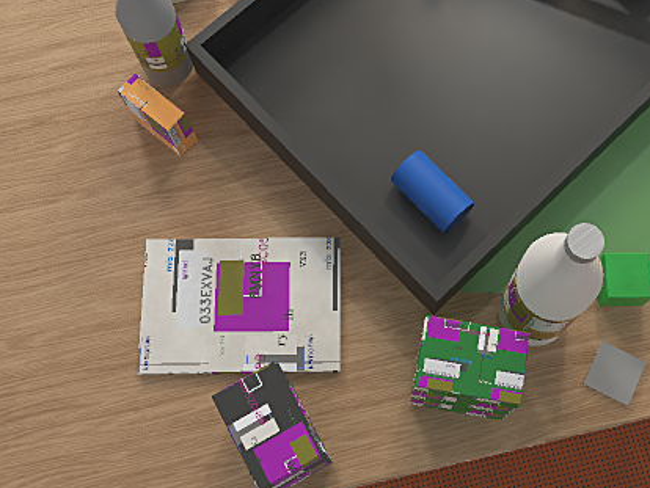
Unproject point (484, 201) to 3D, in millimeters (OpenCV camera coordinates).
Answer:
(180, -48, 1147)

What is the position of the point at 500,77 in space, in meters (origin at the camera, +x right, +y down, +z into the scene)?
(0.206, -0.196, 1.184)

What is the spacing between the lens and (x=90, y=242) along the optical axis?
1.161 m

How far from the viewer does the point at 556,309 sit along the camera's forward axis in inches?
36.31

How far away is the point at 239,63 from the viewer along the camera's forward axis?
120.5 centimetres

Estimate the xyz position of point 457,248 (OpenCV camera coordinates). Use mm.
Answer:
(148, 5, 1135)

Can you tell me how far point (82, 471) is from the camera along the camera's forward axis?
3.607 ft

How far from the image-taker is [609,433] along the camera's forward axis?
1.837 meters

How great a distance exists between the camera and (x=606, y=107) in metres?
1.168

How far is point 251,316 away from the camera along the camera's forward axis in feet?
3.680

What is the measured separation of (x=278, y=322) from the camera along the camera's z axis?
1.118 metres

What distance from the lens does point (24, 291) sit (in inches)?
45.32
